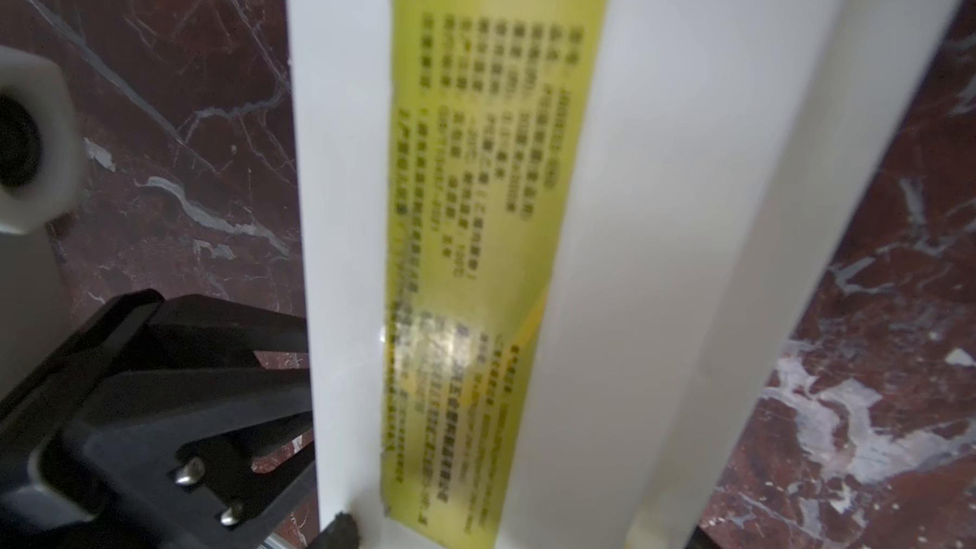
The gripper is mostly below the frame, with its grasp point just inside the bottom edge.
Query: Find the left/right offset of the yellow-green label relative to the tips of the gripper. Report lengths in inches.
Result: Left by 0.1in.
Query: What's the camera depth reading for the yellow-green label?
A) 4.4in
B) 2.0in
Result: B
